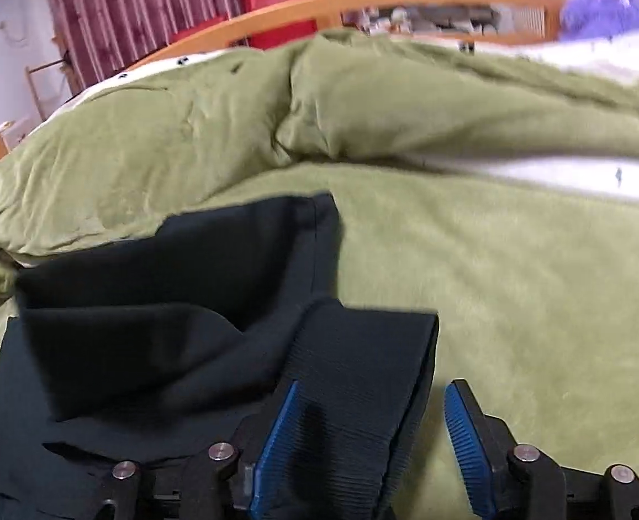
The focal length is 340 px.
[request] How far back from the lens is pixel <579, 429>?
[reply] Roughly 12.4 centimeters from the viewpoint.
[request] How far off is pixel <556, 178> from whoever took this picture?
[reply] Looks like 28.1 centimeters.
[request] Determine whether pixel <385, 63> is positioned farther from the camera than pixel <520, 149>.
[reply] yes
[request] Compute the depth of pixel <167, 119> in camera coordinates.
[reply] Depth: 49.3 centimeters.
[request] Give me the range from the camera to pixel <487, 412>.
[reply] Its depth is about 15.2 centimeters.
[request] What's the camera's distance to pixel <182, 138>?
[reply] About 47.3 centimeters from the camera.
